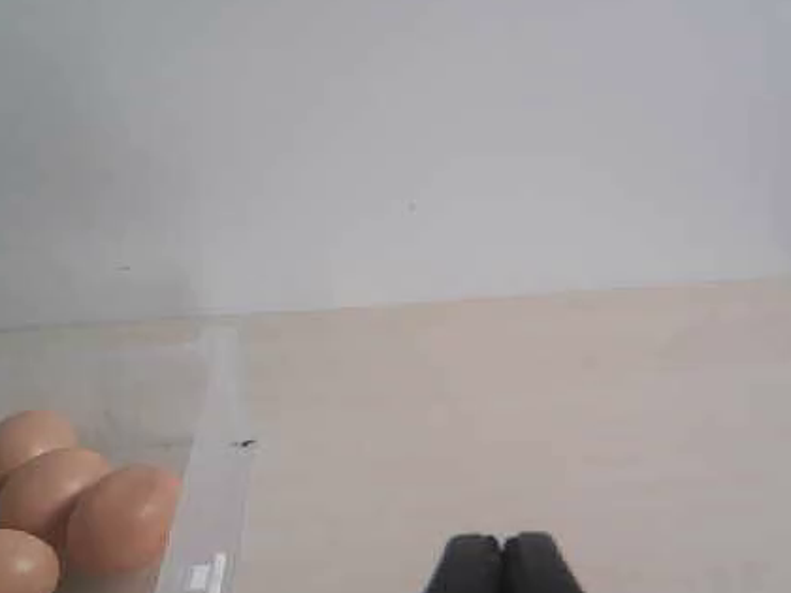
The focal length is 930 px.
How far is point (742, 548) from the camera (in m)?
0.445
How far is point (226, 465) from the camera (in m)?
0.483
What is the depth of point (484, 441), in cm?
53.3
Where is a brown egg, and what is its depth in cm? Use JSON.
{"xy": [121, 520], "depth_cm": 39.6}
